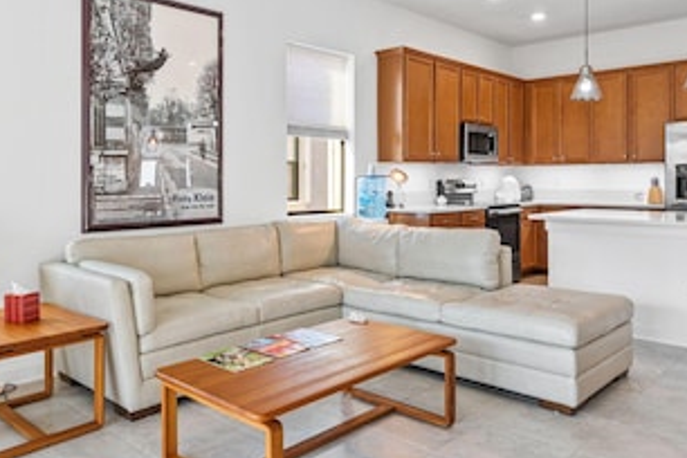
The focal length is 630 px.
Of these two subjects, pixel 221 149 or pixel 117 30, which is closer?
pixel 117 30

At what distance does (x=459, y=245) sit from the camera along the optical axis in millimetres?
4339

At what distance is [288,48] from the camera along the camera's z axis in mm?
5098

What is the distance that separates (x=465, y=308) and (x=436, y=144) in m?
2.91

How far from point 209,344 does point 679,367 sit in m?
2.85

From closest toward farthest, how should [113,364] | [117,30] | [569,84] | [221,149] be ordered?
[113,364], [117,30], [221,149], [569,84]

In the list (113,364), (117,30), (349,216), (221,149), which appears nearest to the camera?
(113,364)

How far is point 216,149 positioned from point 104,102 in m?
0.94

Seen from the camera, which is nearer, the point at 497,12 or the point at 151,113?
the point at 151,113

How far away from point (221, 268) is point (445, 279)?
4.95 feet

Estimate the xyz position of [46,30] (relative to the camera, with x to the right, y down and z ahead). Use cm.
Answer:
(-175, -117, 348)

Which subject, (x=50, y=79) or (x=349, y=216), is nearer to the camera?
(x=50, y=79)

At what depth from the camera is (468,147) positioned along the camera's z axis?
6767 mm

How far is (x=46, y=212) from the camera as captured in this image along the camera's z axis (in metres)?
3.62

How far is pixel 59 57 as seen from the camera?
3.56m

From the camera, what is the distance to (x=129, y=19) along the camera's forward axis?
3.88 metres

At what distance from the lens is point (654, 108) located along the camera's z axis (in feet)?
22.9

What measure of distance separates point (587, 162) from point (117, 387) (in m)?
6.16

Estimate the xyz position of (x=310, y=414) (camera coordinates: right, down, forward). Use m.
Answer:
(-0.18, 0.91, 3.33)

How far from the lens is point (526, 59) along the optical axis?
8220 millimetres

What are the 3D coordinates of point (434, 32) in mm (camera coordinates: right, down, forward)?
(978, -2169, 6777)

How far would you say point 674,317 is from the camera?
183 inches

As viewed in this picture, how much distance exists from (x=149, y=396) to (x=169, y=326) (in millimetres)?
346
